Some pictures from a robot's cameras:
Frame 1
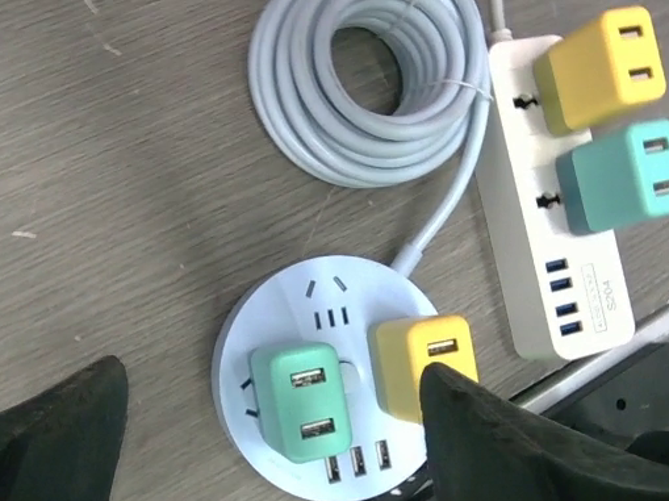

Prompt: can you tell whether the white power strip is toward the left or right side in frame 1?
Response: Right

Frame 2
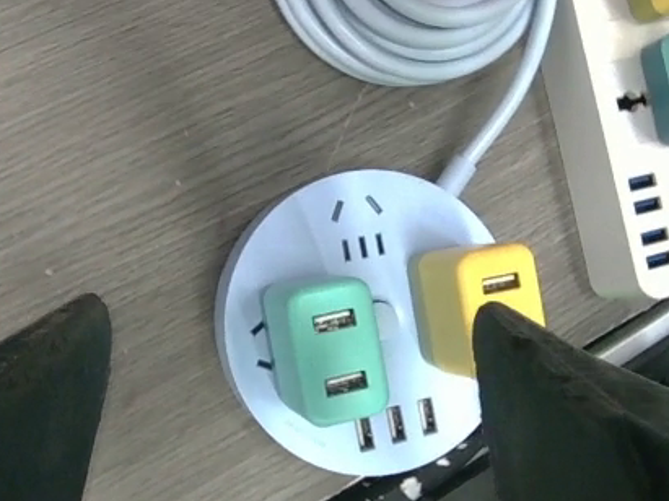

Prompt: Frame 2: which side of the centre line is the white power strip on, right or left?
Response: Right

